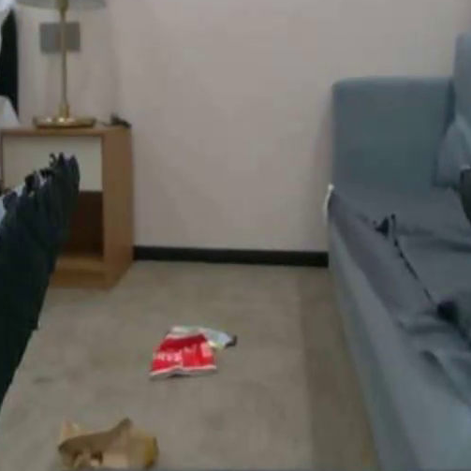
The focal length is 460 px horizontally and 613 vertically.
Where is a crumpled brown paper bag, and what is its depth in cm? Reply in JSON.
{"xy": [106, 446], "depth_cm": 84.0}
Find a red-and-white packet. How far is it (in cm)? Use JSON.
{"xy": [183, 353], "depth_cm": 119.5}
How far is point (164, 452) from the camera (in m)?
0.913
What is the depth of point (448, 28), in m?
1.791
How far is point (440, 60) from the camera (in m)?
1.806
